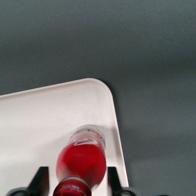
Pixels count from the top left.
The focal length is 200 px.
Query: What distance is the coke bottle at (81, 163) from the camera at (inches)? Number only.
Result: 6.9
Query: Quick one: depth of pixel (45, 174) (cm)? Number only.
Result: 13.6
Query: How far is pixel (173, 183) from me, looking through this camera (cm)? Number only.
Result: 31.5
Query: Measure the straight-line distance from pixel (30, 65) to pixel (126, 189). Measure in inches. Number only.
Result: 9.9
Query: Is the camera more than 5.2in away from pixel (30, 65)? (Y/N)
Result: Y
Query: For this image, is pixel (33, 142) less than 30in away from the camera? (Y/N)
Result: Y
